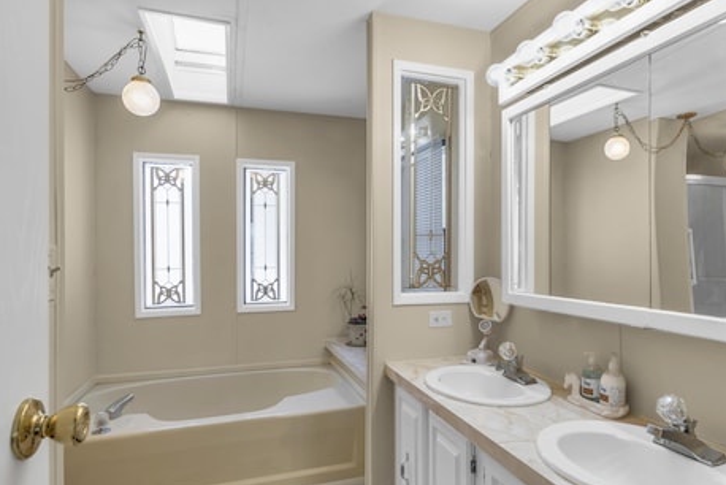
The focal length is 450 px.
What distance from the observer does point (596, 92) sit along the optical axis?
1.59 metres

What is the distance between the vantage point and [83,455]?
2.41 meters

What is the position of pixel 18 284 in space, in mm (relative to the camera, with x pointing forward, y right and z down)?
(558, -393, 51)

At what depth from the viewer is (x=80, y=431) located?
0.58 meters

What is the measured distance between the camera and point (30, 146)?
0.61 meters

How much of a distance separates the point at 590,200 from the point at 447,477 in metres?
1.14

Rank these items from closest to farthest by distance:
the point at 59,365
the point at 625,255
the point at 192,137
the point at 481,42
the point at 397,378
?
the point at 59,365, the point at 625,255, the point at 397,378, the point at 481,42, the point at 192,137

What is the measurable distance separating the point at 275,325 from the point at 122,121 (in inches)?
74.3

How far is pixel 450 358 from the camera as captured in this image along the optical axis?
7.23 feet

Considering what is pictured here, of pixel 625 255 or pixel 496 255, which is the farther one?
pixel 496 255

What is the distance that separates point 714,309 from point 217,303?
3307 mm

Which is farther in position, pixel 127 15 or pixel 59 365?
pixel 127 15

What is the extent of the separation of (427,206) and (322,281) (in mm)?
1783

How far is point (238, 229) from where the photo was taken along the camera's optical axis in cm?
377

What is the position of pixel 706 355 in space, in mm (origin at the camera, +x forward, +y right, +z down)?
(1178, 968, 319)

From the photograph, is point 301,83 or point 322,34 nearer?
point 322,34

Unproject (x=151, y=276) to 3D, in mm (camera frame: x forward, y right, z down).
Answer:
(3641, -1608, 276)

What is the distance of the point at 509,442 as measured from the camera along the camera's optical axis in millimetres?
1215

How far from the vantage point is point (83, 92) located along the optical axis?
10.8 feet

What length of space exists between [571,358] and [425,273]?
0.84 m

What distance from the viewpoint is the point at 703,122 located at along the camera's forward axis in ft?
3.94

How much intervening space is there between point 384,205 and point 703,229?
1334 millimetres

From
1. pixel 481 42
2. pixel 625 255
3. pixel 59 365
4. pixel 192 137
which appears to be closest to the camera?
pixel 59 365
